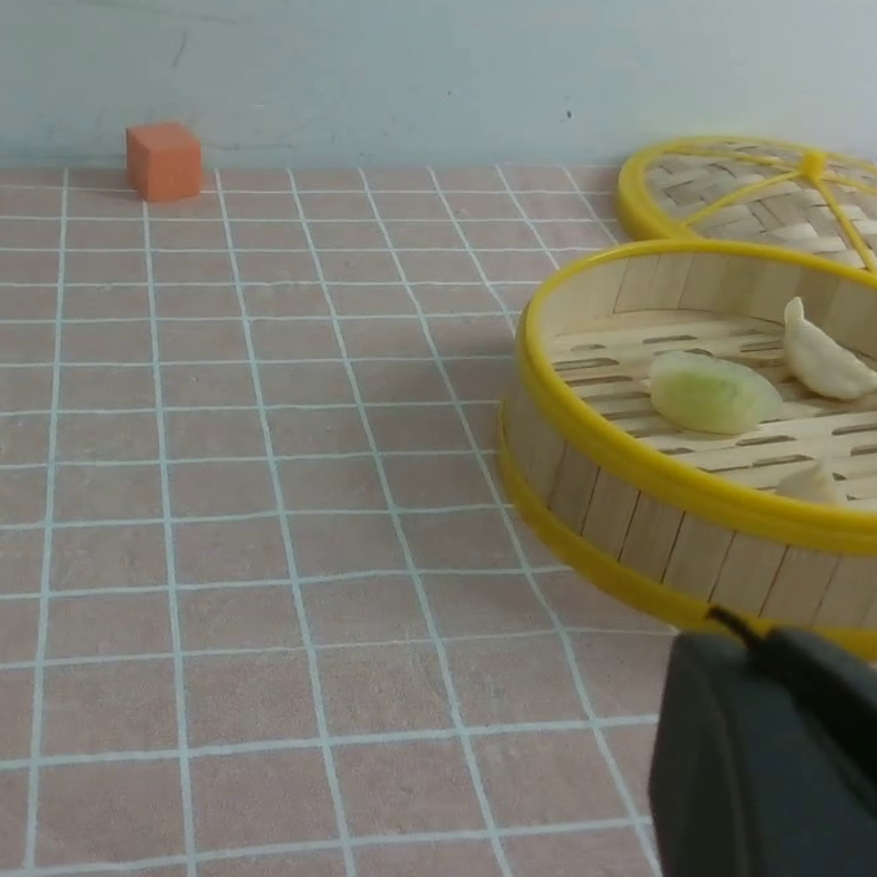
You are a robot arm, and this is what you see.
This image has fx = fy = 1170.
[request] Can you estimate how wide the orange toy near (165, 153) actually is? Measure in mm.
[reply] 44
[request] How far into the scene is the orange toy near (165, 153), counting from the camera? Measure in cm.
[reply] 68.5
